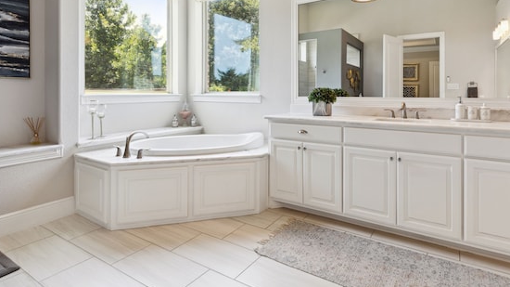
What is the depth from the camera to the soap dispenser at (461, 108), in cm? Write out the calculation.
Opposite edges: (460, 96), (460, 120)
Physical size across the line of sight ≈ 18.2 cm
Apparent size = 120 − 96 = 24 px
Focal length ≈ 280 px
Distance from the camera = focal length × physical size ÷ apparent size = 280 × 18.2 ÷ 24 = 212.3 cm
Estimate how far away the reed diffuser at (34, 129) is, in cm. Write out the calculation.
Opposite edges: (34, 116), (34, 144)
Physical size across the line of sight ≈ 23.7 cm
Apparent size = 144 − 116 = 28 px
Distance from the camera = focal length × physical size ÷ apparent size = 280 × 23.7 ÷ 28 = 237.0 cm
